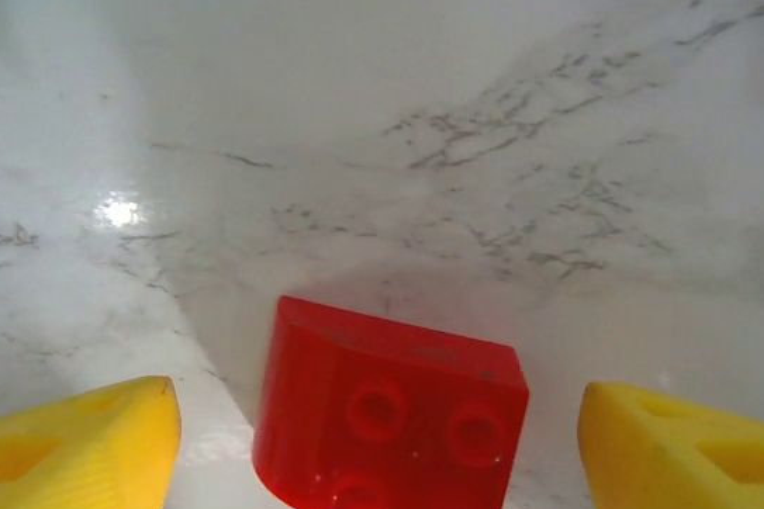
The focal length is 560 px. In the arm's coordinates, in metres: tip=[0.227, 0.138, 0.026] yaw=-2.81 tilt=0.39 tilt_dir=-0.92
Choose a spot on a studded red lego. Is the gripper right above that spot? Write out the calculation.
Studded red lego: pixel (391, 395)
Where the gripper would land: (380, 409)
Gap right in the picture: about 0.002 m
Gap up in the picture: about 0.003 m
Picture right, in the arm's axes = (cos(yaw), sin(yaw)) = (cos(-2.81), sin(-2.81)) = (-0.946, -0.326)
Picture up, in the arm's axes = (-sin(yaw), cos(yaw)) = (0.326, -0.946)
Move = gap right * picture right + gap up * picture up = 0.002 * (-0.946, -0.326) + 0.003 * (0.326, -0.946) = (-0.001, -0.003) m
Goal = tip + move = (0.227, 0.138) + (-0.001, -0.003) = (0.226, 0.135) m
Length of the move = sqrt((-0.001)^2 + (-0.003)^2) = 0.003 m
Lined up (within 0.02 m)? 0.003 < 0.02, so yes
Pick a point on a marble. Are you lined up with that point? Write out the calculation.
Marble: pixel (117, 211)
Where the gripper would land: (380, 409)
Gap right in the picture: about -0.057 m
Gap up in the picture: about 0.031 m
Picture right, in the arm's axes = (cos(yaw), sin(yaw)) = (cos(-2.81), sin(-2.81)) = (-0.946, -0.326)
Picture up, in the arm's axes = (-sin(yaw), cos(yaw)) = (0.326, -0.946)
Move = gap right * picture right + gap up * picture up = -0.057 * (-0.946, -0.326) + 0.031 * (0.326, -0.946) = (0.064, -0.011) m
Goal = tip + move = (0.227, 0.138) + (0.064, -0.011) = (0.291, 0.127) m
Length of the move = sqrt(0.064^2 + (-0.011)^2) = 0.065 m
Lined up (within 0.02 m)? 0.065 >= 0.02, so no
